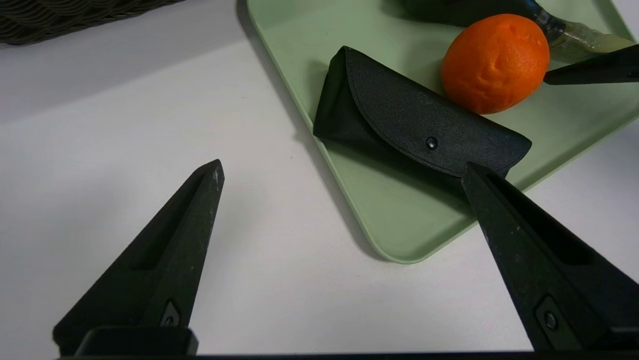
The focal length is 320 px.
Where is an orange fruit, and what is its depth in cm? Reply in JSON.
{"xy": [497, 54], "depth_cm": 23.0}
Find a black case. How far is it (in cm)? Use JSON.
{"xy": [382, 115], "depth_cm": 23.1}
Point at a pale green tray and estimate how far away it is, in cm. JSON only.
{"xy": [413, 218], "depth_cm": 26.5}
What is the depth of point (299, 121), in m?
0.26
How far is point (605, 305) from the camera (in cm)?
6.5
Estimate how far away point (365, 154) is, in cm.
24.8
